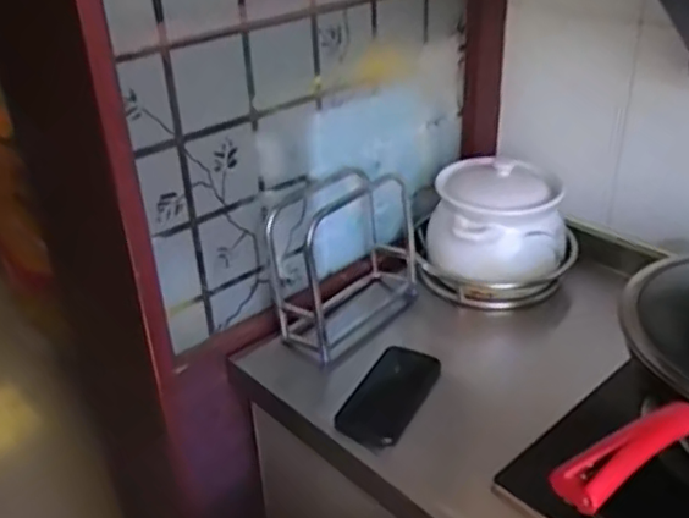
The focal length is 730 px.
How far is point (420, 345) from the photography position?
45.36 inches

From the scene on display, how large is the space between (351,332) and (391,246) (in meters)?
0.192

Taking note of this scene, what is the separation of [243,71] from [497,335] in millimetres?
548

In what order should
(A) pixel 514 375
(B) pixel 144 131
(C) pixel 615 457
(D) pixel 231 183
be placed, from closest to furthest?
(C) pixel 615 457 < (B) pixel 144 131 < (D) pixel 231 183 < (A) pixel 514 375

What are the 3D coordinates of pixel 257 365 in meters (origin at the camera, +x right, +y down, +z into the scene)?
(-0.125, 0.153, 1.045)

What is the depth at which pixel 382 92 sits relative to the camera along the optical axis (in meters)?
1.066

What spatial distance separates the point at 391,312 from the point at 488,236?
180 mm

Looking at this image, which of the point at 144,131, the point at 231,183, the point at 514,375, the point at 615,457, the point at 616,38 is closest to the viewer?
the point at 615,457

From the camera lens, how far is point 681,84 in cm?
102.0

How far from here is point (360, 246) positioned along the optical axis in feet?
3.752

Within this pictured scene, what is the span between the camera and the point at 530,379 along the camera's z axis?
3.829 feet

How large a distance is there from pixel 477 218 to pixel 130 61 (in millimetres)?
529

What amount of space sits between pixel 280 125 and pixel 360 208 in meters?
0.210

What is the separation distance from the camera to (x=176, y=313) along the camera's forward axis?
0.950 metres

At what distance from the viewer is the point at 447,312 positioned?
3.798 feet

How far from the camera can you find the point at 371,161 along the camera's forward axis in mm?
1110

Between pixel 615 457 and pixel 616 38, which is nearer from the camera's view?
pixel 615 457

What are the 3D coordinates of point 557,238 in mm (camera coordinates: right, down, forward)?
(316, -30, 1078)

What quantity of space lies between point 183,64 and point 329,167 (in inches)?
11.89

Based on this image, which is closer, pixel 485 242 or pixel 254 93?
pixel 254 93

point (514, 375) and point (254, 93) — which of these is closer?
point (254, 93)

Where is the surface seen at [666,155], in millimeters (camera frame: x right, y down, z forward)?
(482, -155, 1090)

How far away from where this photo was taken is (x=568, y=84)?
1.116 m
